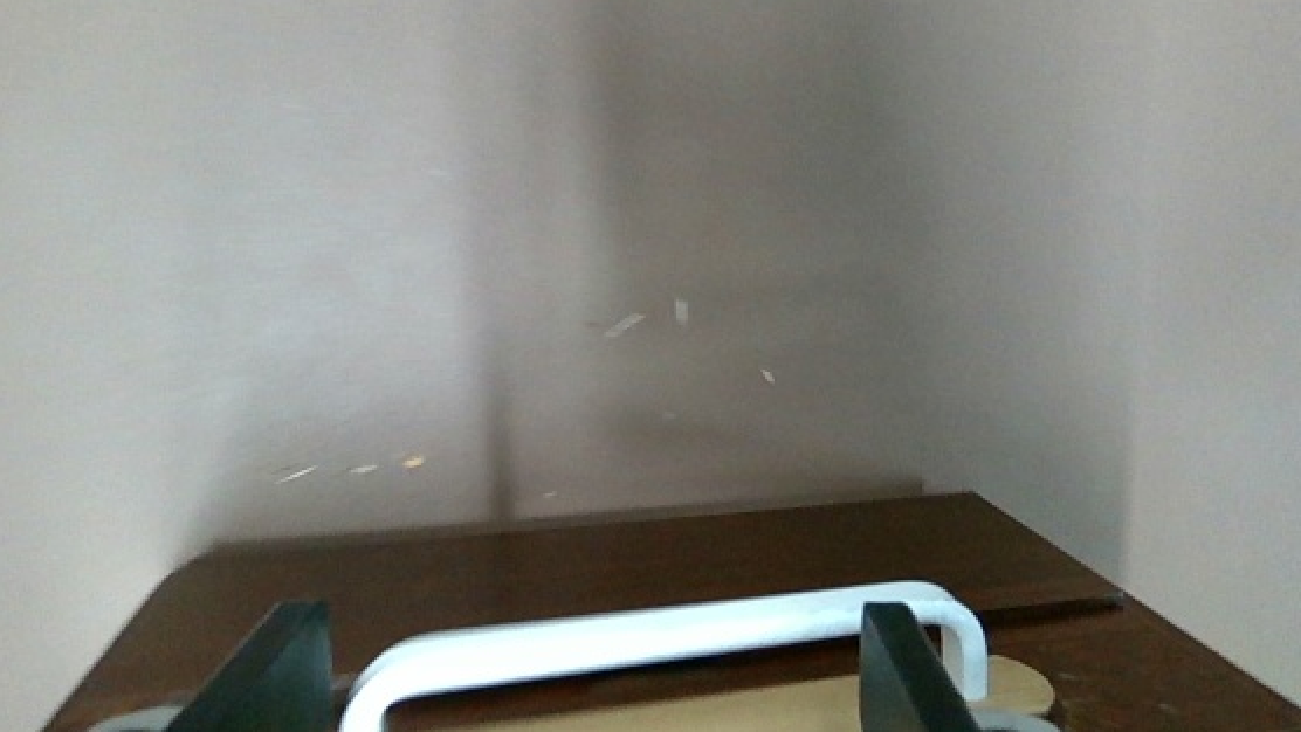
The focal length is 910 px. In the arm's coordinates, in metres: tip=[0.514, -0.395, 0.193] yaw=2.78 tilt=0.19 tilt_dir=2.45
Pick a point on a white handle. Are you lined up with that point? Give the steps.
White handle: pixel (646, 658)
Going straight down, the gripper lands at: (533, 363)
Gap right in the image ≈ 0.018 m
Gap up in the image ≈ -0.042 m
Image right, in the arm's axes = (cos(yaw), sin(yaw)) = (cos(2.78), sin(2.78)) = (-0.935, 0.354)
Image up, in the arm's axes = (-sin(yaw), cos(yaw)) = (-0.354, -0.935)
Move = gap right × image right + gap up × image up = 0.018 × (-0.935, 0.354) + (-0.042) × (-0.354, -0.935) = (-0.002, 0.046) m
New position = tip + move = (0.514, -0.395) + (-0.002, 0.046) = (0.512, -0.349) m
Distance to move = √((-0.002)² + 0.046²) = 0.046 m
Lined up (within 0.02 m)? 0.046 ≥ 0.02, so no
